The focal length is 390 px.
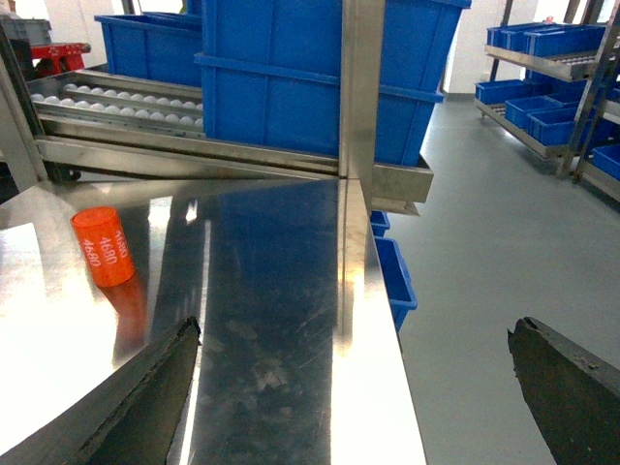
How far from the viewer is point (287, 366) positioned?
0.35m

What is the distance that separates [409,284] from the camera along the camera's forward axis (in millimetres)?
1129

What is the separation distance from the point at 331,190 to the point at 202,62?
338mm

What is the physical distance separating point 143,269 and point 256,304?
163 mm

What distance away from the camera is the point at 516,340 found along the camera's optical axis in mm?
98

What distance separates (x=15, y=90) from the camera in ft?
2.20

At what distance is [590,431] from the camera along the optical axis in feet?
0.24

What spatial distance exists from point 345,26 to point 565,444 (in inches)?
25.77

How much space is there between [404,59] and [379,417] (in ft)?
2.06

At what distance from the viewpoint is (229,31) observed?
0.70 meters

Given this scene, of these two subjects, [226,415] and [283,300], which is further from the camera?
[283,300]

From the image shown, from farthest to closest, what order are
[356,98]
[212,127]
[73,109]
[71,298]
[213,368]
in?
[73,109] > [212,127] > [356,98] > [71,298] > [213,368]

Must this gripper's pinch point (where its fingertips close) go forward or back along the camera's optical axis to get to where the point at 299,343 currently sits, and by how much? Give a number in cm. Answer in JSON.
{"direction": "forward", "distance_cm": 27.1}

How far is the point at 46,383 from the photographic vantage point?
13.07 inches

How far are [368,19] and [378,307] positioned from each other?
17.81 inches

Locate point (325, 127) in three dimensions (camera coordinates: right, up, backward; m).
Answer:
(0.018, 0.228, -0.782)

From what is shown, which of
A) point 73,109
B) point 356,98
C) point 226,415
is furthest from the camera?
point 73,109

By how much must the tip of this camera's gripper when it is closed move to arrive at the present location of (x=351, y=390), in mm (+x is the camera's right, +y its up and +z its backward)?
(20, -103, -223)

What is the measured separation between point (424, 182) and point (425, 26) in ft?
0.94

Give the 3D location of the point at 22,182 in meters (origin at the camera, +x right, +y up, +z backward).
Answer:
(-0.567, 0.112, -0.744)

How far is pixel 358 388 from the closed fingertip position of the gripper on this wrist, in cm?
24.9

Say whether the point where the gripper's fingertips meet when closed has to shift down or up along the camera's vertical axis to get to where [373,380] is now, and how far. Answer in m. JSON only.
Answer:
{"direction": "down", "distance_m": 0.098}

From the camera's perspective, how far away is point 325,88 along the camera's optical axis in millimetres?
741

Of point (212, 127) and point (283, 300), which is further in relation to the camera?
point (212, 127)

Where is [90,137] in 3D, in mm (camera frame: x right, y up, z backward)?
(-444, 204, -757)

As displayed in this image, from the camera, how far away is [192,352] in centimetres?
10.0

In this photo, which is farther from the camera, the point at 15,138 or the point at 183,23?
the point at 183,23
